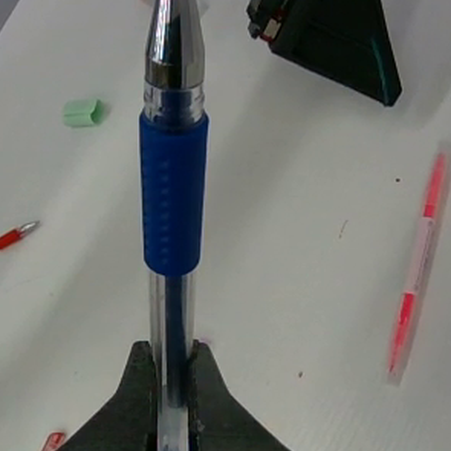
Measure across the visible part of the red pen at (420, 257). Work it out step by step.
Actual size ≈ 14.7 cm
Edges: (392, 381), (446, 150)
Apparent size = √((446 − 392)² + (381 − 150)²) = 237 px
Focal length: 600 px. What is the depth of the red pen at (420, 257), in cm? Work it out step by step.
Distance from the camera = focal length × actual size ÷ apparent size = 600 × 14.7 ÷ 237 = 37.2 cm
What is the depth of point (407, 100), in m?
0.39
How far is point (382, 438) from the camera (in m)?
0.33
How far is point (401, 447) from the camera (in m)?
0.32
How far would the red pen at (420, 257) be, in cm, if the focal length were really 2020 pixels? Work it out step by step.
Distance from the camera = focal length × actual size ÷ apparent size = 2020 × 14.7 ÷ 237 = 125.3 cm
